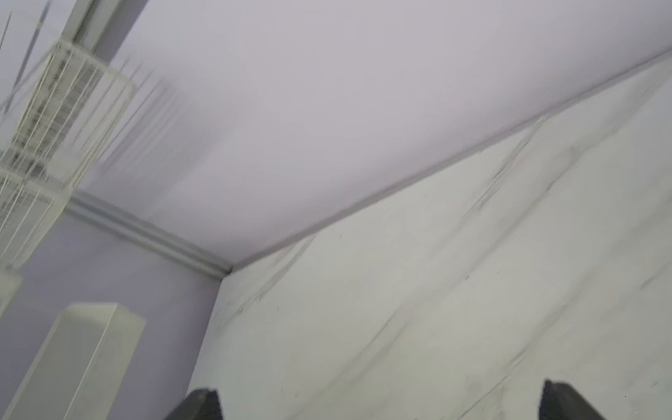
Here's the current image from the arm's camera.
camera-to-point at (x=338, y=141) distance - 0.54 m
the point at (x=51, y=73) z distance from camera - 0.50 m
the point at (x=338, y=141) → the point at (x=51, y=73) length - 0.34 m
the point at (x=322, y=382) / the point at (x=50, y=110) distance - 0.47 m
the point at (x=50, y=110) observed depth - 0.55 m
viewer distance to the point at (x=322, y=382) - 0.51 m
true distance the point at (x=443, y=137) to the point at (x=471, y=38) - 0.13 m
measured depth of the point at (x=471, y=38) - 0.38 m
